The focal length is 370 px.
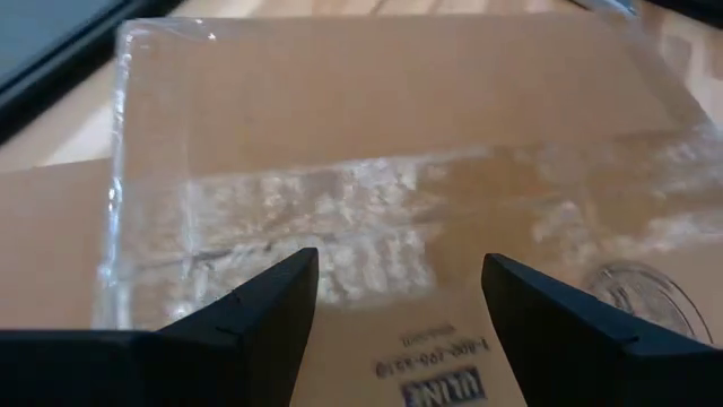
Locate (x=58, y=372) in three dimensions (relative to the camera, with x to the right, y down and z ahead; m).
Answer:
(-0.030, 0.016, 0.036)

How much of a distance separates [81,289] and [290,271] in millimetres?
189

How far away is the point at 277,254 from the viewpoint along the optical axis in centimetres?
16.7

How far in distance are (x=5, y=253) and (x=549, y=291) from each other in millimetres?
281

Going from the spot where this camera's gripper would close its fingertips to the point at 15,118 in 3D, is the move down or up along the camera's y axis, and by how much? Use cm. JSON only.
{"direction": "up", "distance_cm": 7.8}

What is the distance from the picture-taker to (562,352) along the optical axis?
2.72 inches

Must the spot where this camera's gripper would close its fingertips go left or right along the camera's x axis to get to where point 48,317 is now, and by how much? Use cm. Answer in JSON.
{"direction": "left", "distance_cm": 18.4}

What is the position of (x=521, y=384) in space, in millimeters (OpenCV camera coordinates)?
(36, 41, 84)

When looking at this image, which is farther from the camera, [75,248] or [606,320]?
[75,248]

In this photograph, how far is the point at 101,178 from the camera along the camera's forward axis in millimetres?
237

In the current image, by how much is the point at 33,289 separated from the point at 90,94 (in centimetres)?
14.2

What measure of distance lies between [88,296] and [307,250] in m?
0.176

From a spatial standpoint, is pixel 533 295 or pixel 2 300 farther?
pixel 2 300

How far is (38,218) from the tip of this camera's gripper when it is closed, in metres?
0.237

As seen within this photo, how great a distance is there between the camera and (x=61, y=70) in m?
0.253

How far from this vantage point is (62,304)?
20.2 centimetres

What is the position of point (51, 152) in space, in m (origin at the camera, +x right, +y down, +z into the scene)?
(-0.208, -0.037, 0.240)

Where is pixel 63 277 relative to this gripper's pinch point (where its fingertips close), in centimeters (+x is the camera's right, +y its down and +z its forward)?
(-18.4, 2.2, 9.9)

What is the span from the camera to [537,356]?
77mm

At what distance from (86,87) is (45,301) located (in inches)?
6.12

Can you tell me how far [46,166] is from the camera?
0.236 meters

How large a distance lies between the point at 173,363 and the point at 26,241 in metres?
0.249

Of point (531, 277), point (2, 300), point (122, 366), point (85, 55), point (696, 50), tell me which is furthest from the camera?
point (696, 50)

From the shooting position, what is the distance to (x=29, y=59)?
24.9 cm

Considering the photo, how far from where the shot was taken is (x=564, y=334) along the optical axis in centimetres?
6.8

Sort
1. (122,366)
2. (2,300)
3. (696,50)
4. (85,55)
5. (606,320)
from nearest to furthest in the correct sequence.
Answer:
1. (122,366)
2. (606,320)
3. (2,300)
4. (85,55)
5. (696,50)

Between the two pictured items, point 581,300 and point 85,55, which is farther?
point 85,55
